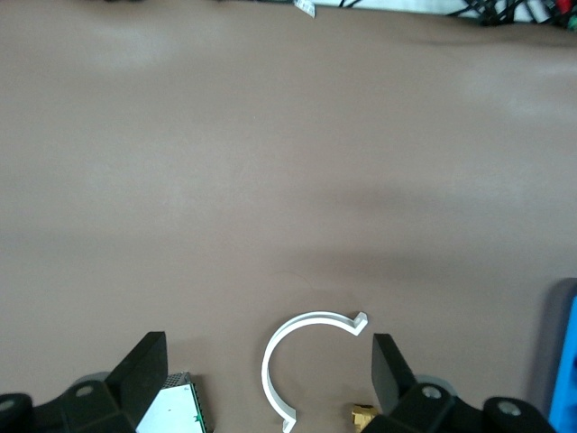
> what is distance of the white curved clip @ (317,317) to the camera
46.5 cm
> Where's the white curved clip @ (317,317) relative to the claw, left or right?
right
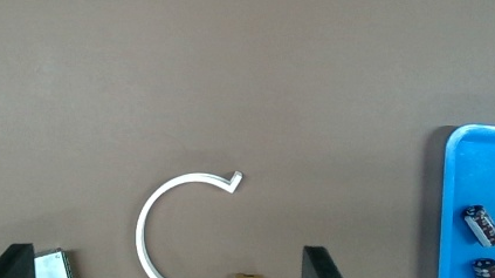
> what is distance of the white curved clip @ (225,184) to the camera
59.2 cm
> Where's the white curved clip @ (225,184) relative to the claw, left or right?
right
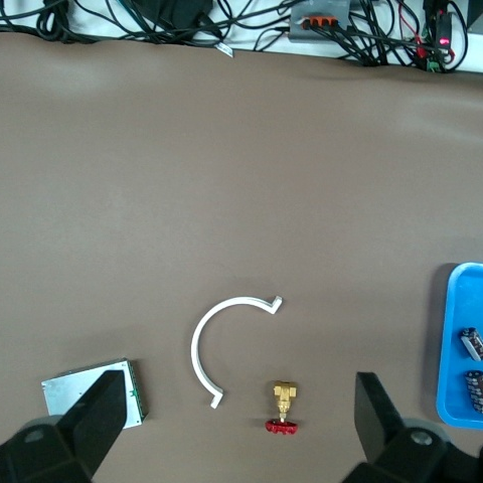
> what is distance of the white curved clip @ (239,301) to the camera
60.6 cm
> Where's the white curved clip @ (239,301) relative to the claw, left or right?
left
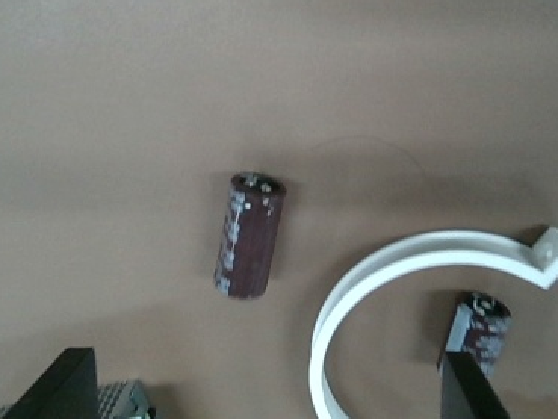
> what is distance of the white curved bracket @ (540,263) to the camera
30.9 cm
> Where's the white curved bracket @ (540,263) relative to the claw, left or right?
right
